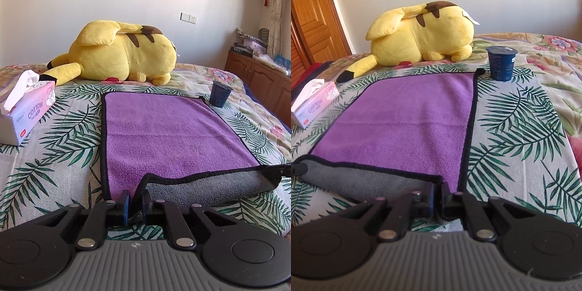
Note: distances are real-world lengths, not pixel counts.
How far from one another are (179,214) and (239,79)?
1.120 meters

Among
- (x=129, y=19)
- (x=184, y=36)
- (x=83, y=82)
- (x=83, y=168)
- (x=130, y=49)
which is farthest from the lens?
(x=184, y=36)

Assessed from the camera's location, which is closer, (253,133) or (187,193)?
(187,193)

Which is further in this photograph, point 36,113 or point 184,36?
point 184,36

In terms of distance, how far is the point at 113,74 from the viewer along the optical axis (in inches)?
19.60

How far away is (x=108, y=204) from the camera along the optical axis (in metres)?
0.094

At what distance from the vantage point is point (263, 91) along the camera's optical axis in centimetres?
118.1

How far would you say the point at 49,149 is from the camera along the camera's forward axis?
211mm

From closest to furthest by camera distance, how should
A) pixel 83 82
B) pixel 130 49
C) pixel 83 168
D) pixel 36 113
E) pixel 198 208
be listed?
pixel 198 208, pixel 83 168, pixel 36 113, pixel 83 82, pixel 130 49

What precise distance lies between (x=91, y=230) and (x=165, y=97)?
0.396 meters

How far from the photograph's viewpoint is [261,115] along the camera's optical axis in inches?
23.36

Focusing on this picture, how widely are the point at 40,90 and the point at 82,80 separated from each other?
9.60 inches

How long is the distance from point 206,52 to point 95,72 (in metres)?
1.526

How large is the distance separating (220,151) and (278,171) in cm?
11.2

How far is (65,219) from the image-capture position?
71mm

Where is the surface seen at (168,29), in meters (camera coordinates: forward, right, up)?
(1.301, 0.230, 1.105)

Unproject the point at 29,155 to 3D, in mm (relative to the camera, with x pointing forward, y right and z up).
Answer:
(195, -163, -12)

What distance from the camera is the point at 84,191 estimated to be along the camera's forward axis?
171mm

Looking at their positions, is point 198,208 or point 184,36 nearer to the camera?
point 198,208

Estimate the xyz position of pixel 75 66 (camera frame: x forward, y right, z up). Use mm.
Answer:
(434, -207, 242)

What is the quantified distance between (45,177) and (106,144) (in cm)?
9.5

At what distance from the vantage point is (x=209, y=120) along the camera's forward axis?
14.09 inches

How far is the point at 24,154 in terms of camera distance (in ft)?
0.634
